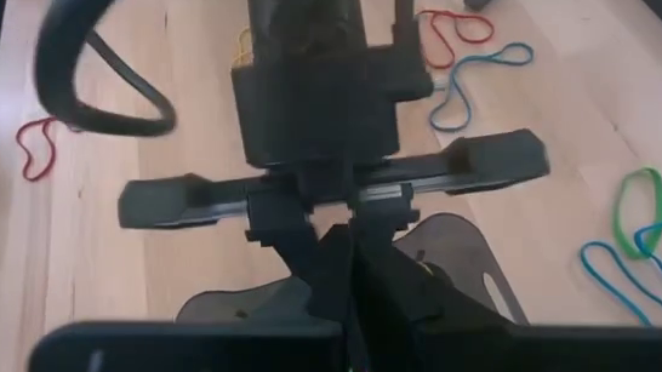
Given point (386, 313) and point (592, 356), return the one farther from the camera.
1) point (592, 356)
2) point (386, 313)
2
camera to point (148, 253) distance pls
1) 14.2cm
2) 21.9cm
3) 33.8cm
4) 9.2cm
3
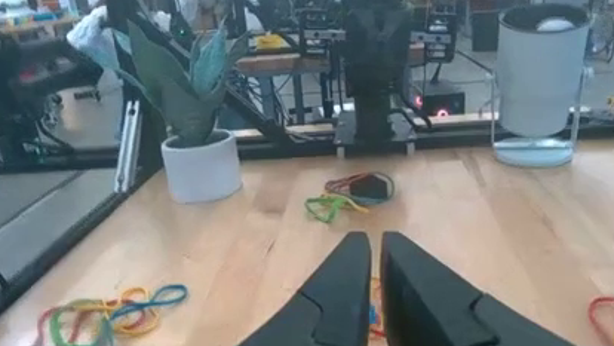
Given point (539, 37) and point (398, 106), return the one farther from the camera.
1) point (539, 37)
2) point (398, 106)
2
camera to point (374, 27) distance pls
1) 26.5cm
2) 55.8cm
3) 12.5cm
2
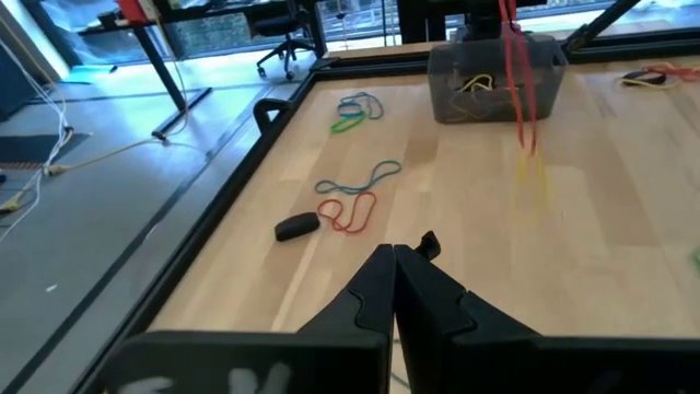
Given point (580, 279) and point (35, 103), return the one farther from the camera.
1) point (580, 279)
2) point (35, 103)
2
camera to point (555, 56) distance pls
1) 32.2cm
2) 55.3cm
2
